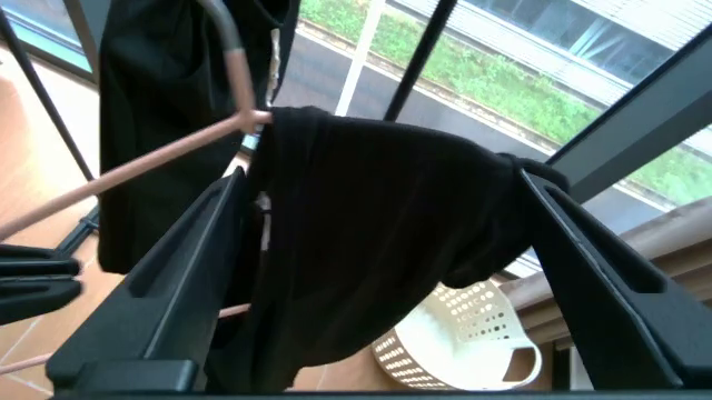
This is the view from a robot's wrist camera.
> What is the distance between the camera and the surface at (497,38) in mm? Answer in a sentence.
The depth is 857mm.
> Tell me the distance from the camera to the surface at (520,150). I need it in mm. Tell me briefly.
Roughly 1095mm from the viewpoint.
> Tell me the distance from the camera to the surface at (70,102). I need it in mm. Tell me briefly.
Close to 1408mm.
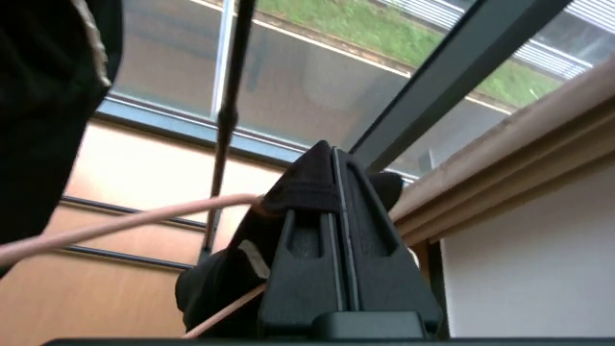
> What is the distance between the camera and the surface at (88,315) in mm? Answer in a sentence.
The depth is 960mm.
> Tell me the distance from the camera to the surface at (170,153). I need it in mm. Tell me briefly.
Roughly 1311mm from the viewpoint.
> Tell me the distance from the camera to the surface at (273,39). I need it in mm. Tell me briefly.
Close to 955mm.
